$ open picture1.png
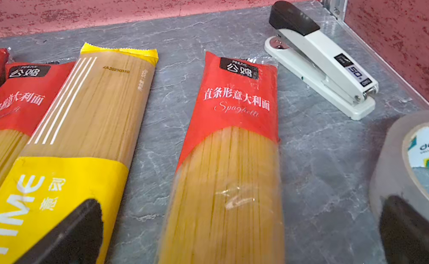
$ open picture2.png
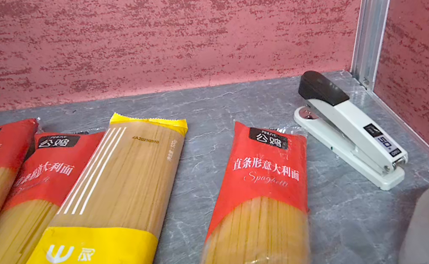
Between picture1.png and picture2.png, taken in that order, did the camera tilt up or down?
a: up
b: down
a

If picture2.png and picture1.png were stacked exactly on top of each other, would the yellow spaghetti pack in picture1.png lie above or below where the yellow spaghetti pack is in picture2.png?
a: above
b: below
a

